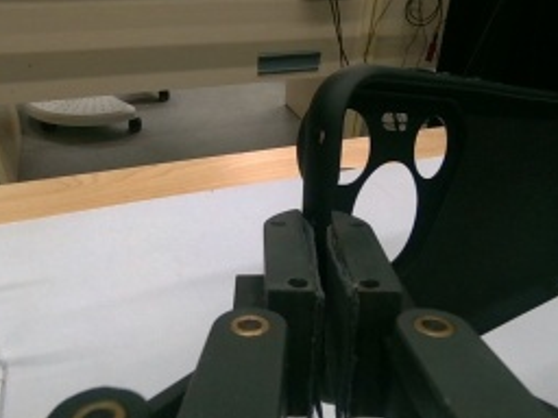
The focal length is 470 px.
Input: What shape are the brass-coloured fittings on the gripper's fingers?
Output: They are round and ring-shaped.
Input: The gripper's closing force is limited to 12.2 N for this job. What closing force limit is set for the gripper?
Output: 12.2 N
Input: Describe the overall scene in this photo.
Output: A dark gripper holds the edge of a black phone case above a white surface with a wooden edge. Behind it are a beige panel, some hanging cables and a grey floor with a light-coloured wheeled base.
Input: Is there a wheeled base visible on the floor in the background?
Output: Yes, there is.
Input: how far is it the phone case at (500, 214) to the spot at pixel (144, 14)
In m, please.
Output: 1.31
